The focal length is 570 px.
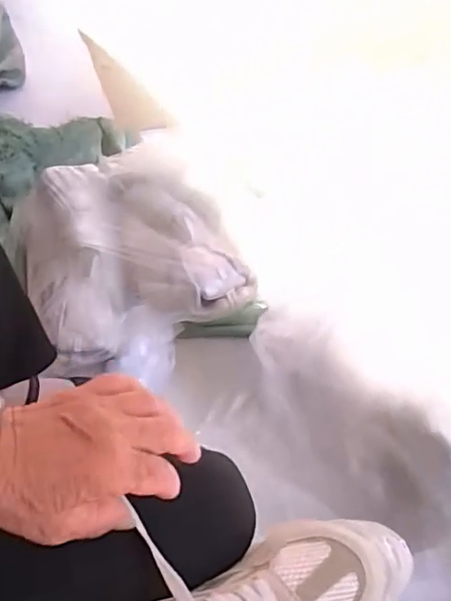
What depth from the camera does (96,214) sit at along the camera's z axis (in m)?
0.919

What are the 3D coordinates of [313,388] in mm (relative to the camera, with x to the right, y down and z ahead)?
(119, 120, 779)

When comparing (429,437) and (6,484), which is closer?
(6,484)

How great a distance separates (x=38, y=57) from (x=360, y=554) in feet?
5.744

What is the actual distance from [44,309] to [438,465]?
1.961 ft

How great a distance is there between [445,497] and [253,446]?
0.257 m

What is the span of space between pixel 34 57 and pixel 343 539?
174.0 centimetres

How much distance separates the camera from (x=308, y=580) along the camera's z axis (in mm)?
357

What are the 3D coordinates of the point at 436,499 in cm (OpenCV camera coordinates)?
(22.9, 21.6, 62.9)

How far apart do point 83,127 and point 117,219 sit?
440 mm

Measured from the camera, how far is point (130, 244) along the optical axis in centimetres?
91.5

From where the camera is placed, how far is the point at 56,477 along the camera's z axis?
28.4cm

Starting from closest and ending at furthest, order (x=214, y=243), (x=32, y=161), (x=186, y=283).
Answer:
(x=186, y=283)
(x=214, y=243)
(x=32, y=161)

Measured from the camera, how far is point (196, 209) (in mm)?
965

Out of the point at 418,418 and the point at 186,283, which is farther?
the point at 186,283

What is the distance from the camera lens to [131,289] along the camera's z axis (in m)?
0.872

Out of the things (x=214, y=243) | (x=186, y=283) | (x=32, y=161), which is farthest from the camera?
(x=32, y=161)

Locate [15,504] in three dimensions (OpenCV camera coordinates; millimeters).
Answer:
(-102, 99, 275)

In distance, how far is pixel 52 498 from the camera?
28.0 centimetres

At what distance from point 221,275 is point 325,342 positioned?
0.212m

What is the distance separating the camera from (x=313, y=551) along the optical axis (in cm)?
37.4

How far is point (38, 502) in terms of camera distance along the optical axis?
0.278 meters
